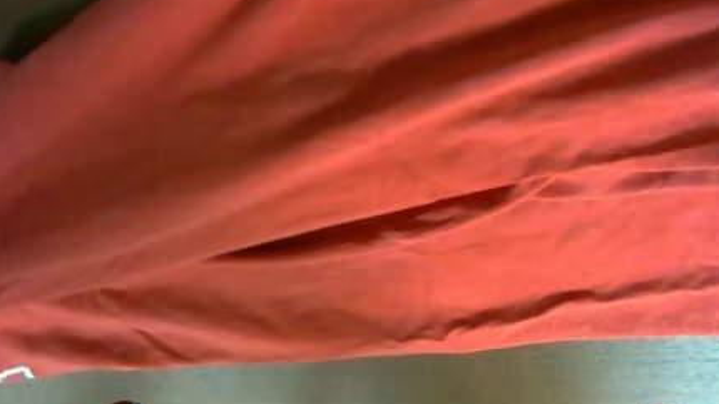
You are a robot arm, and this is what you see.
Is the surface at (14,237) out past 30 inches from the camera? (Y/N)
N
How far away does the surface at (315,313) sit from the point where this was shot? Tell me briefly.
Looks like 11.6 inches.
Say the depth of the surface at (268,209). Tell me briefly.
The camera is 9.8 inches from the surface at (268,209).
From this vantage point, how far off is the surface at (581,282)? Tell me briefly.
Approximately 9.8 inches.
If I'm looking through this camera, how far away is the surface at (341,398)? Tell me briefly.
Its depth is about 13.4 inches.
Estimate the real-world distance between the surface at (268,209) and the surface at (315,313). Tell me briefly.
Straight line: 3.0 inches.
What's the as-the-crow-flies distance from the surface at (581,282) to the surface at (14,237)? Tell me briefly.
About 11.5 inches.
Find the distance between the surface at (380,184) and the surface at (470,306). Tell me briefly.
I'd say 3.4 inches.
